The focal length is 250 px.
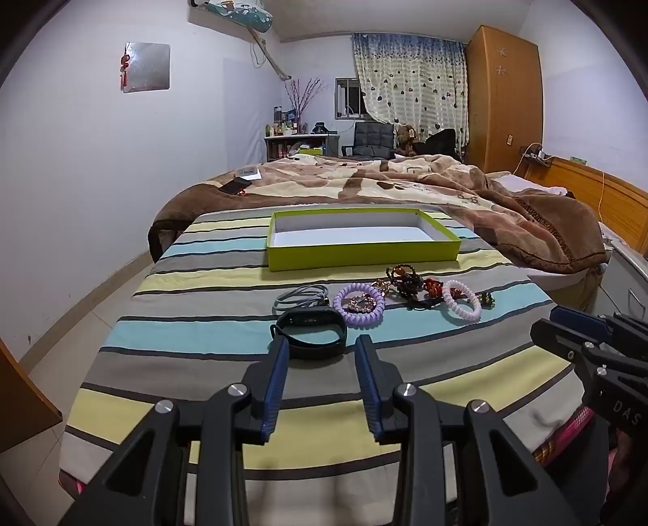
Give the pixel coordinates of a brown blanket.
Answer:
(404, 182)

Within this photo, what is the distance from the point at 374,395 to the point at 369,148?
9.068ft

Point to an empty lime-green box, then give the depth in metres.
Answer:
(365, 254), 0.320 metres

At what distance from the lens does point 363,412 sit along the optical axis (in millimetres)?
153

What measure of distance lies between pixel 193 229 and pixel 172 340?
0.32 metres

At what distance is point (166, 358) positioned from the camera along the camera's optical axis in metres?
0.19

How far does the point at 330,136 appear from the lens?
236.9 cm

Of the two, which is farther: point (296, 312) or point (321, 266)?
point (321, 266)

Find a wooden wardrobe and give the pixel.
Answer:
(502, 102)

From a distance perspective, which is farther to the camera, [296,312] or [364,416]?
[296,312]

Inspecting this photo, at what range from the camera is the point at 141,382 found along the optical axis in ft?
0.52

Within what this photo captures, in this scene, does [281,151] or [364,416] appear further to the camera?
[281,151]

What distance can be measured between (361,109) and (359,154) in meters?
0.59

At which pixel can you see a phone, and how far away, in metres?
(235, 186), 0.938 metres

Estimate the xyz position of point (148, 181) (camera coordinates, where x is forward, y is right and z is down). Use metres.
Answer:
(1.244, -1.121, -0.632)

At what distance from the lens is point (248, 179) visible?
1.02m

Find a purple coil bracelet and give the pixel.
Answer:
(359, 306)

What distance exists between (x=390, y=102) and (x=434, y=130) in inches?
22.84

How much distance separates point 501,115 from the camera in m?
1.28

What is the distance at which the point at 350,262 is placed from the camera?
324 mm

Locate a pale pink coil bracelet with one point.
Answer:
(461, 305)

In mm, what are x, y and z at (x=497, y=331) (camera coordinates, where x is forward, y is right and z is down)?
(212, 188, 57)

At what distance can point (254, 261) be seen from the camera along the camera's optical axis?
0.34 metres
